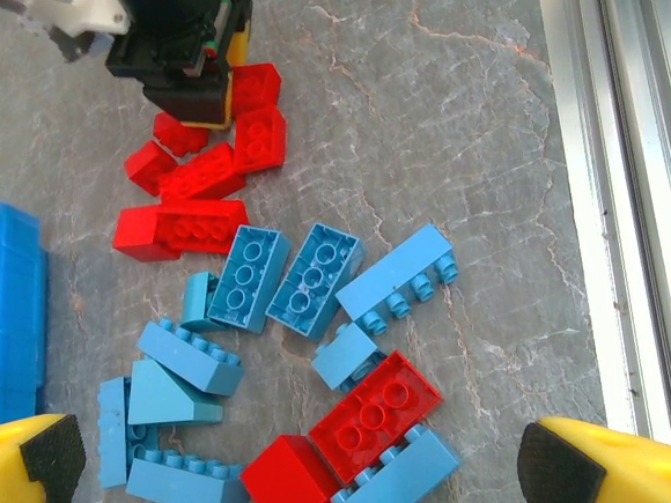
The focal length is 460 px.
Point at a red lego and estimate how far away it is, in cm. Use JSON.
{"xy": [395, 397], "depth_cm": 22.9}
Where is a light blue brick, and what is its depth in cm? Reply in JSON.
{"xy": [258, 254], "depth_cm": 28.7}
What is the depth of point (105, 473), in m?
0.268
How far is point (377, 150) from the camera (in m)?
0.303
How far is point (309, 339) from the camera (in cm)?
27.8
